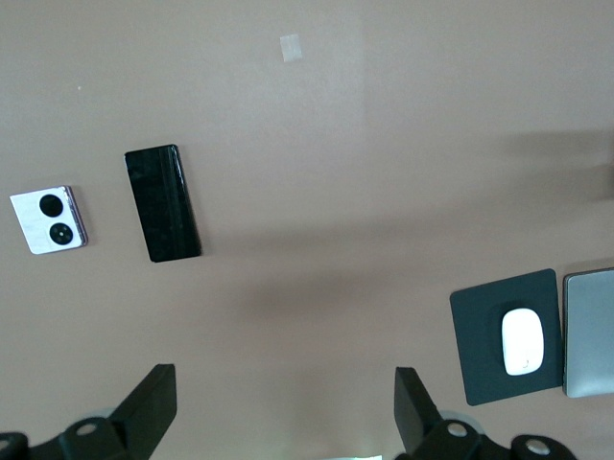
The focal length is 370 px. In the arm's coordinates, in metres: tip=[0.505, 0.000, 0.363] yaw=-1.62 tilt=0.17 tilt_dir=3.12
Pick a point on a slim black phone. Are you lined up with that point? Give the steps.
Slim black phone: pixel (156, 176)
Going straight down, the gripper lands at: (300, 212)
Gap right in the image ≈ -0.192 m
Gap up in the image ≈ 0.056 m
Image right, in the arm's axes = (cos(yaw), sin(yaw)) = (cos(-1.62), sin(-1.62)) = (-0.049, -0.999)
Image up, in the arm's axes = (-sin(yaw), cos(yaw)) = (0.999, -0.049)
Move = gap right * image right + gap up * image up = -0.192 * (-0.049, -0.999) + 0.056 * (0.999, -0.049) = (0.065, 0.189) m
Target = tip + move = (0.505, 0.000) + (0.065, 0.189) = (0.570, 0.189) m
Length of the move = sqrt(0.065^2 + 0.189^2) = 0.200 m
Lined up (within 0.02 m)? 0.200 >= 0.02, so no
